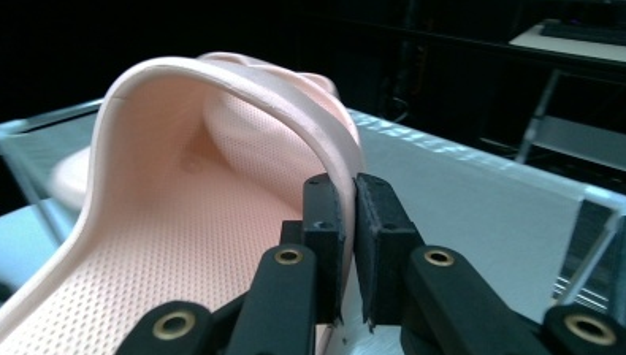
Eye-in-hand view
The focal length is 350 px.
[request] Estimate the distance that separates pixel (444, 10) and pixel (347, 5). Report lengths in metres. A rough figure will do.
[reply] 0.5
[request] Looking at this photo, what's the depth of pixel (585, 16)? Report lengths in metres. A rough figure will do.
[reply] 1.6
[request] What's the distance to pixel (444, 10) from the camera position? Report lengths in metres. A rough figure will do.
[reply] 1.7
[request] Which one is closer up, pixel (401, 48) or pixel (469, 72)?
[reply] pixel (469, 72)
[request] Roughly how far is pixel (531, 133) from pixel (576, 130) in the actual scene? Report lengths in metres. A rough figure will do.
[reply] 0.2
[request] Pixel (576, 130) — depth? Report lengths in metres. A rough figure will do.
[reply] 1.6
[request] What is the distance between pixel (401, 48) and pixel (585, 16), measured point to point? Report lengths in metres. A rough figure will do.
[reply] 0.8
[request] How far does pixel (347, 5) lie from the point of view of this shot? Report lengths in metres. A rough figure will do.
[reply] 1.7
